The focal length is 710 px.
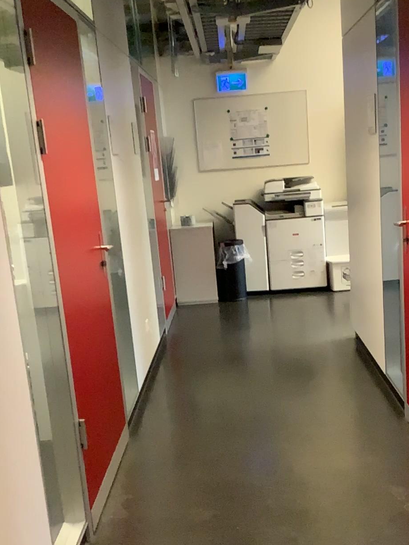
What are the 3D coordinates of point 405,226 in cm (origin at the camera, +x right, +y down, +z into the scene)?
(92, -21, 325)

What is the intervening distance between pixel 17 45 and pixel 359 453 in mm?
2285

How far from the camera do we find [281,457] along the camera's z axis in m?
3.37

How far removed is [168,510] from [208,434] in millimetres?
811

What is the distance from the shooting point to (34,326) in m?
2.46

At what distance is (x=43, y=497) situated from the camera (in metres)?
2.36

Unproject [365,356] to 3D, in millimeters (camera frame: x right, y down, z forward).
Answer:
(1091, 571, 4762)

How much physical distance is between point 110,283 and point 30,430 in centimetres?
153

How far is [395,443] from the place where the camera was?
3.40 meters

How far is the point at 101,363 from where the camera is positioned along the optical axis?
3.31 meters

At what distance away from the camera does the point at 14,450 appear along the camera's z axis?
201 cm

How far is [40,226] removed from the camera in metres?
2.59

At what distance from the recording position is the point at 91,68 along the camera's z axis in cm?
380

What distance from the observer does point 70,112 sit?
123 inches

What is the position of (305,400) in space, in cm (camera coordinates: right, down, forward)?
(59, 74, 409)
